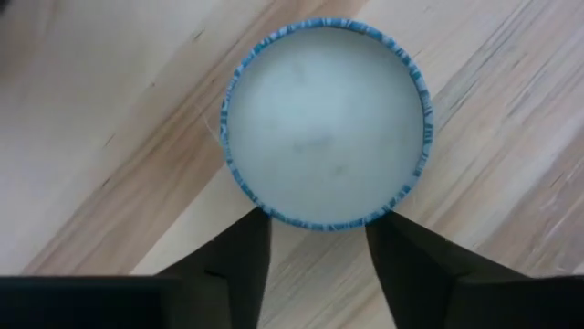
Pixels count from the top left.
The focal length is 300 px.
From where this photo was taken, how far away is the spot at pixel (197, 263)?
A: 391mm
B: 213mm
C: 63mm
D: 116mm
C

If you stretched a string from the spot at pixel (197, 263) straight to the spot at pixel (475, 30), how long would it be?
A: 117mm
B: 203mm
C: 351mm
A

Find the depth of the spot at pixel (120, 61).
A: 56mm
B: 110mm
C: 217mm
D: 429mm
B

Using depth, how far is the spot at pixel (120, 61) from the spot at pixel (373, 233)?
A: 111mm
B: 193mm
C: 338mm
A

